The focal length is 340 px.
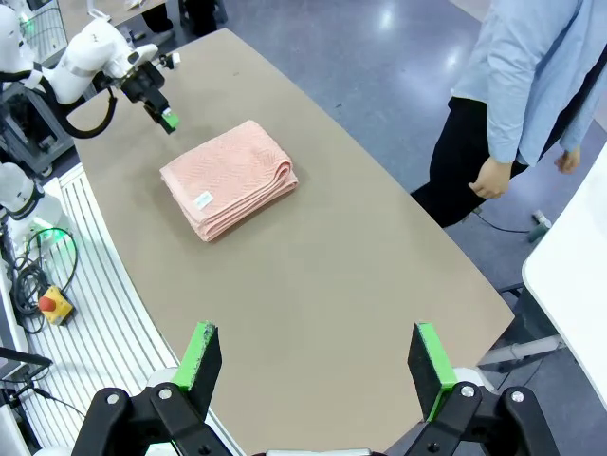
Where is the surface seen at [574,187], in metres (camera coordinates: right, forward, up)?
(1.788, 1.770, 0.315)

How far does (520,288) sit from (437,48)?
193.7cm

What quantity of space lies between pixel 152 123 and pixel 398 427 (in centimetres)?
91.2

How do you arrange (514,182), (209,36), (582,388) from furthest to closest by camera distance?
1. (514,182)
2. (582,388)
3. (209,36)

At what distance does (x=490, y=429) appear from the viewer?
86mm

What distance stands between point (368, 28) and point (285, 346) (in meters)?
2.584

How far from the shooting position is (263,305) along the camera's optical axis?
2.101ft

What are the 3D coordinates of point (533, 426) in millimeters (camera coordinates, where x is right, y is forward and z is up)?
(66, 72, -55)

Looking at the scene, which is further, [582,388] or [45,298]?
[582,388]

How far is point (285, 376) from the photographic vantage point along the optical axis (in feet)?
1.933

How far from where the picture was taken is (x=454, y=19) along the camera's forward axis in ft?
8.136

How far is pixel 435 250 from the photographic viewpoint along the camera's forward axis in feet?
2.264

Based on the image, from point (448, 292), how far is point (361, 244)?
20.6cm

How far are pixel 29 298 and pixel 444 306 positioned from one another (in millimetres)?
1099

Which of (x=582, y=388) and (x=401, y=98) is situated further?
(x=401, y=98)

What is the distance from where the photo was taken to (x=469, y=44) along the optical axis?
2.317m

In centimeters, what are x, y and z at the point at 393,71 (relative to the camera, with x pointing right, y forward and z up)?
(60.0, 212.5, 112.0)

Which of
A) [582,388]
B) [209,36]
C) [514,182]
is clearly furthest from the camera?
[514,182]

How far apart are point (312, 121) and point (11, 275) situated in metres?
1.001

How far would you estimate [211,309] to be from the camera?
0.636 meters

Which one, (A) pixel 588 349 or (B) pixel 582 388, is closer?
(A) pixel 588 349

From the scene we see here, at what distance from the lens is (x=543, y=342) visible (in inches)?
32.81

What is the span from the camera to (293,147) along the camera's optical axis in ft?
2.574
